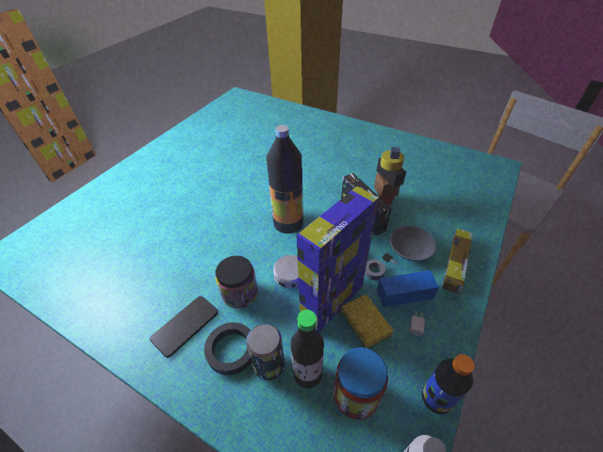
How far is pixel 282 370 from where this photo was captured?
0.720m

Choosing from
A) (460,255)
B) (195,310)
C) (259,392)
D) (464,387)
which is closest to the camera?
(464,387)

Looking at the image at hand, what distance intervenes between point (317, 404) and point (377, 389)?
163 mm

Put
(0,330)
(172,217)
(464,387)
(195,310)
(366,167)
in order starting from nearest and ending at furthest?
(464,387)
(195,310)
(172,217)
(366,167)
(0,330)

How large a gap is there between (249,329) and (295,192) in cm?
35.1

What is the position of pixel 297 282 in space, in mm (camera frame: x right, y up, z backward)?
(-10, -136, -853)

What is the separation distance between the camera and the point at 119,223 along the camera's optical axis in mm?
1040

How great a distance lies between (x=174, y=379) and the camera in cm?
72.5

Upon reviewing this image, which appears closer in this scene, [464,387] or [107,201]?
[464,387]

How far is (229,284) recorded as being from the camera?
76.4 cm

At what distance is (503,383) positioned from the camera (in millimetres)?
1591

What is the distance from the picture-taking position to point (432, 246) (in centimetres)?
92.4

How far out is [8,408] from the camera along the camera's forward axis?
1.562m

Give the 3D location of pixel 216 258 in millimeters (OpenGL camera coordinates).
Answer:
(-229, -87, -942)

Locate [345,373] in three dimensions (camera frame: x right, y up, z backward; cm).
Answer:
(7.5, -25.2, -59.8)

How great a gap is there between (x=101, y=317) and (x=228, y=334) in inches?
12.23

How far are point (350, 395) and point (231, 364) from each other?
0.260 metres

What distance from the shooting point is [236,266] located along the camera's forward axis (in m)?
0.795

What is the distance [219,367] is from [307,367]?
201 millimetres

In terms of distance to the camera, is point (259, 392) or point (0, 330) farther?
point (0, 330)

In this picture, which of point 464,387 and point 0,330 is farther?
point 0,330

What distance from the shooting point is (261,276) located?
2.949 ft

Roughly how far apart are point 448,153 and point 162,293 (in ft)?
3.404
